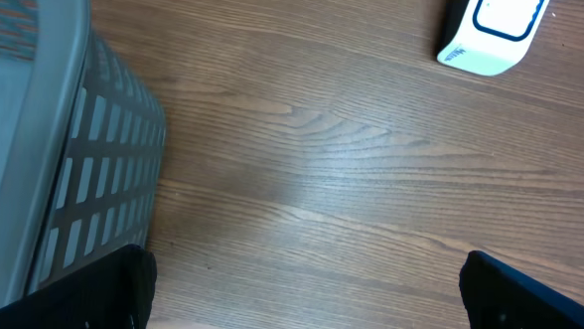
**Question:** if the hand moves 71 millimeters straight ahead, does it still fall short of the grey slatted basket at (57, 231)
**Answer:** No.

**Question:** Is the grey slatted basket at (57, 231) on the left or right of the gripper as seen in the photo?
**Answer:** The answer is left.

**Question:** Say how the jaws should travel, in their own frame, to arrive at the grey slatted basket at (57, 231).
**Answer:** Move the gripper 125 millimeters to the left, 35 millimeters down and 56 millimeters forward.

